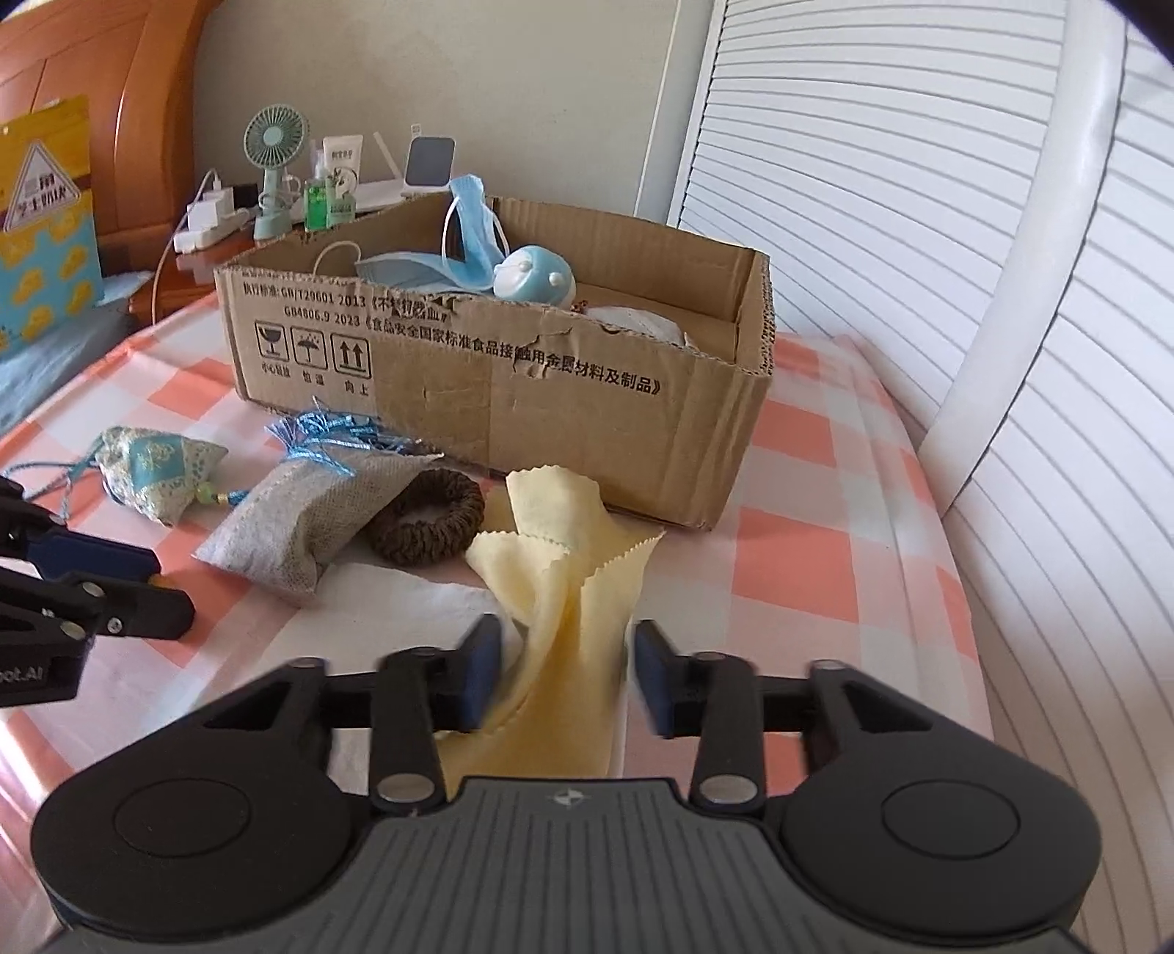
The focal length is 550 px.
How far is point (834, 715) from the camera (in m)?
0.08
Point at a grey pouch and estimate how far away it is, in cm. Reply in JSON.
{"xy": [295, 521], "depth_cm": 16.0}
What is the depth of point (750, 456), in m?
0.27
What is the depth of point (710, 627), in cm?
18.6
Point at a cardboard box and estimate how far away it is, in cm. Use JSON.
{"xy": [507, 385], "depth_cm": 19.8}
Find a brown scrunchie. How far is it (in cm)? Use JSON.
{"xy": [409, 541], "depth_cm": 18.6}
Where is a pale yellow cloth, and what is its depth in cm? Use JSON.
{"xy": [560, 564], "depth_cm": 15.8}
